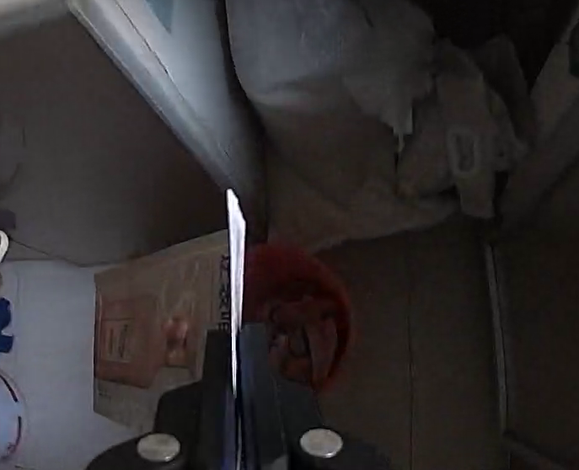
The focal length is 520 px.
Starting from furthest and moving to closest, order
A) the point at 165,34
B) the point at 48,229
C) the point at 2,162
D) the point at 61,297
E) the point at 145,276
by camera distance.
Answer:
the point at 61,297
the point at 48,229
the point at 2,162
the point at 165,34
the point at 145,276

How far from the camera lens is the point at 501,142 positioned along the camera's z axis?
57.0 cm

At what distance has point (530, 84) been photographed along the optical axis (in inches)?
20.08

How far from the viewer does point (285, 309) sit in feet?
2.566

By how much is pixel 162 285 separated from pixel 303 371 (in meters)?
0.654

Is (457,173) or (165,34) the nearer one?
(165,34)

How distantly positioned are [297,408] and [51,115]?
0.320 m

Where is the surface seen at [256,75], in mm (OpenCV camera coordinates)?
(-30, -154, 479)

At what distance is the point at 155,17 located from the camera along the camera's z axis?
325mm

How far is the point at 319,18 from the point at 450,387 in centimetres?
59.2

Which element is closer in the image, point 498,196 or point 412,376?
point 498,196

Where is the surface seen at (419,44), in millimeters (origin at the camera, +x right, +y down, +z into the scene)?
(129, -182, 463)

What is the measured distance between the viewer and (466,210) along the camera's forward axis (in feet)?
2.356

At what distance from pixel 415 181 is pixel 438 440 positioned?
1.332 feet

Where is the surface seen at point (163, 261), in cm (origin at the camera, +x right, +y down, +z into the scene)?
(-3.9, 0.9, 15.9)

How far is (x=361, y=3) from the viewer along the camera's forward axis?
1.412ft

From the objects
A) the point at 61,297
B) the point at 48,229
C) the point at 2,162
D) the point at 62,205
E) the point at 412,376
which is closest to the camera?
the point at 2,162

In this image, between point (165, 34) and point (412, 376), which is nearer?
point (165, 34)

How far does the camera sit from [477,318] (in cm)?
77.2

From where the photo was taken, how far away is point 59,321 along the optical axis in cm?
95.1

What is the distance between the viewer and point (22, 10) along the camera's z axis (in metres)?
0.216

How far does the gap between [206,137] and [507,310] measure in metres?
0.502

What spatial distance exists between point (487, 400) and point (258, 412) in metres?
0.767
